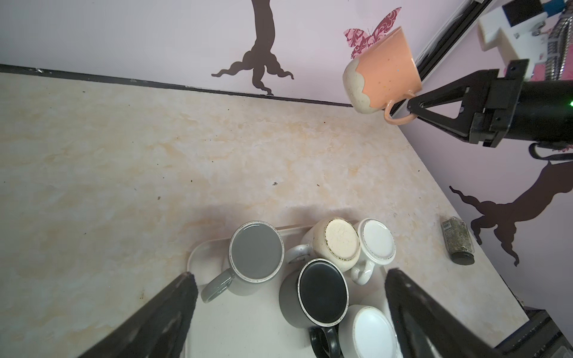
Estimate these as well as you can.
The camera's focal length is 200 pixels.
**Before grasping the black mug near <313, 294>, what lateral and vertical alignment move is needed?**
Right: 3.5 centimeters and down: 18.0 centimeters

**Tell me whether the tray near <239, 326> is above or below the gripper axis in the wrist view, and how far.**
Down: 25.1 centimeters

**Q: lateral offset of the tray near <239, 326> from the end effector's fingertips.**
Left: 7.5 centimeters

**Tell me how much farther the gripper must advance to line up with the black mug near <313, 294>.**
About 11.5 centimeters

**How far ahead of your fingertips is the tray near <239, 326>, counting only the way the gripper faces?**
About 11.5 centimeters

